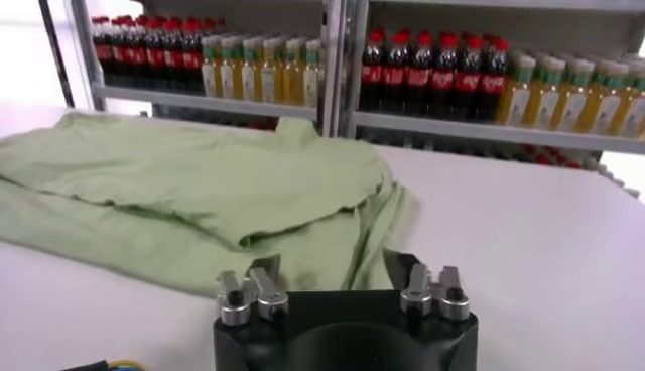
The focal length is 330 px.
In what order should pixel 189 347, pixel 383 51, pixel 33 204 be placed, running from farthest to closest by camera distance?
pixel 383 51 > pixel 33 204 > pixel 189 347

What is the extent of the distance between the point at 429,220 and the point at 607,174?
43.24 inches

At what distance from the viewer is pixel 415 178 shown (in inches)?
17.14

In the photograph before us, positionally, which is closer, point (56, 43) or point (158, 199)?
point (158, 199)

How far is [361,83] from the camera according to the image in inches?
40.64

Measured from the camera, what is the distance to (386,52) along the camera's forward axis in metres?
1.004

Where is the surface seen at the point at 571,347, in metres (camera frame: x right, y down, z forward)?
(0.164, 0.104, 0.218)

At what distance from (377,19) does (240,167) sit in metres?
1.031

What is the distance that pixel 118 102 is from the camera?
2.048 meters

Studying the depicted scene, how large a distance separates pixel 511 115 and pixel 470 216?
0.778 metres

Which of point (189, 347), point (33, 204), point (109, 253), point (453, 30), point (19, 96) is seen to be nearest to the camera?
point (189, 347)

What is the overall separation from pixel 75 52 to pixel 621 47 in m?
2.693

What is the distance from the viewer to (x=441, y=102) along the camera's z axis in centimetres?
101.1

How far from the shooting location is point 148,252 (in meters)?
0.278

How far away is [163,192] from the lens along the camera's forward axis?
1.179ft

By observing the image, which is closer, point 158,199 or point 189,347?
point 189,347

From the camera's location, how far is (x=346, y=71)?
0.989 meters

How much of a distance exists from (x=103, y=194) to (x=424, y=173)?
38.6 cm

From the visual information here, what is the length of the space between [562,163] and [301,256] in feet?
3.773

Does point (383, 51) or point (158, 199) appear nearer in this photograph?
point (158, 199)

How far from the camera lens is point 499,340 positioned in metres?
0.220

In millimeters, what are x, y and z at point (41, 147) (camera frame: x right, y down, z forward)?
(-396, -61, 460)

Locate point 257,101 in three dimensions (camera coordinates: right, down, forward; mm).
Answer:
(-231, -307, 1136)
